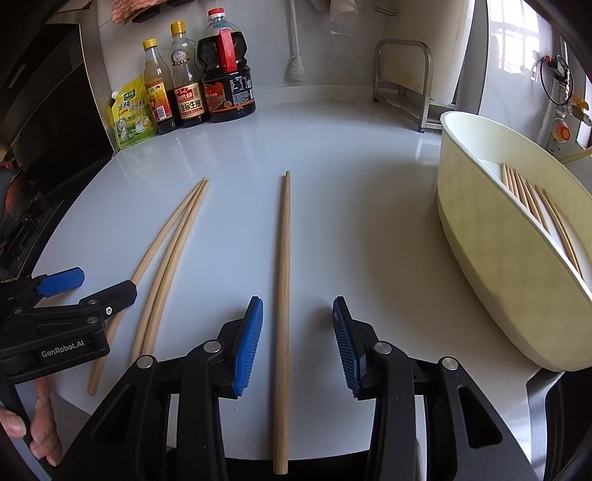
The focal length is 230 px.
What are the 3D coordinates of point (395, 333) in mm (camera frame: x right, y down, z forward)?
(56, 46, 114)

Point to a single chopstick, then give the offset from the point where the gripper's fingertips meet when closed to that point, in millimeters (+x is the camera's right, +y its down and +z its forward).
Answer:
(282, 259), offset (-11, -32, 23)

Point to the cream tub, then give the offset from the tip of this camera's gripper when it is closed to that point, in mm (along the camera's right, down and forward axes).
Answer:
(492, 259), offset (104, -33, -40)

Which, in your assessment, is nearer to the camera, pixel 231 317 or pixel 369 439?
pixel 369 439

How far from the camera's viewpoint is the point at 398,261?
5.74 inches

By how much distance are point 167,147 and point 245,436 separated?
437 millimetres

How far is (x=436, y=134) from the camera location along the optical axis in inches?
12.05

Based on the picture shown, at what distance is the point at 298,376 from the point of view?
0.10 m

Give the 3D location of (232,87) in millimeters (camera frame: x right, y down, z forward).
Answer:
(-121, -309, 329)

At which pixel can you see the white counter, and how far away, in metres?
[352,178], 0.214 metres

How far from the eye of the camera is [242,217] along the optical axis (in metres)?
0.19

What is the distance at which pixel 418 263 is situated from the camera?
143mm

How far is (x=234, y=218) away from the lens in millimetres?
185

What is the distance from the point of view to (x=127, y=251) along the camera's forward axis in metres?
0.17

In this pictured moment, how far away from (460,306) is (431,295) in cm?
2.4

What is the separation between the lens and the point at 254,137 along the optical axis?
0.998 feet

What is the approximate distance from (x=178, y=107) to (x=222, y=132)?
0.17 m

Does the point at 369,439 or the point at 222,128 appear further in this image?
the point at 222,128

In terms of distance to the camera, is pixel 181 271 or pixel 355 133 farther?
pixel 355 133

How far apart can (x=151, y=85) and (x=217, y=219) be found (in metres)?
0.41
